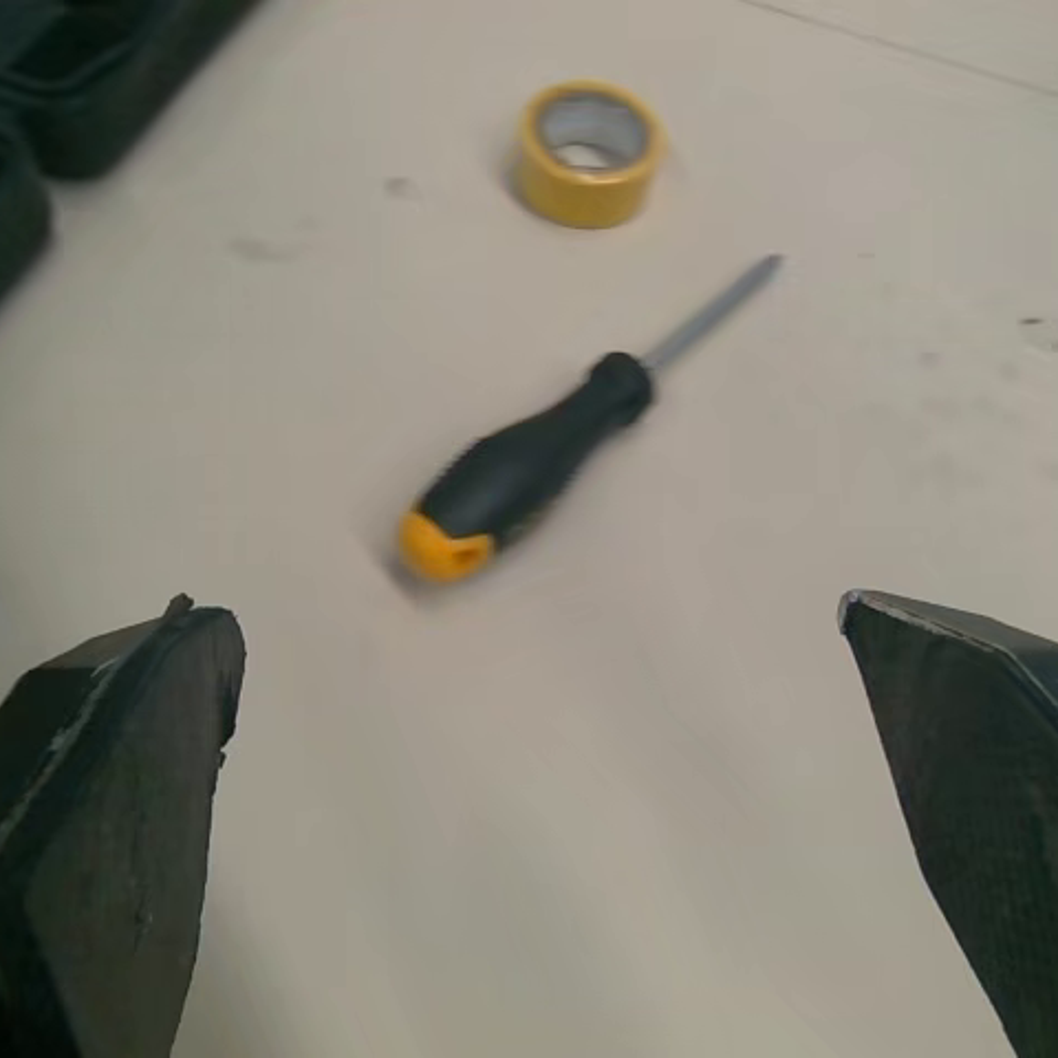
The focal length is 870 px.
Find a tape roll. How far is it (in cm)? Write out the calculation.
Pixel: (591, 142)
Opposite edges: (519, 132), (651, 176)
Span in pixels = sqrt((651 - 519)**2 + (176 - 132)**2) = 139 px
Real span ~ 4.4 cm
Depth = focal length * real span / span in pixels = 870 * 4.4 / 139 = 27.5 cm
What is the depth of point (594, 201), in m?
0.270
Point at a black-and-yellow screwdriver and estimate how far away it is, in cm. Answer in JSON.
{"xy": [503, 483], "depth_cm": 21.3}
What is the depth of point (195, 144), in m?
0.282
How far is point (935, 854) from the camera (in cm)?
8.2
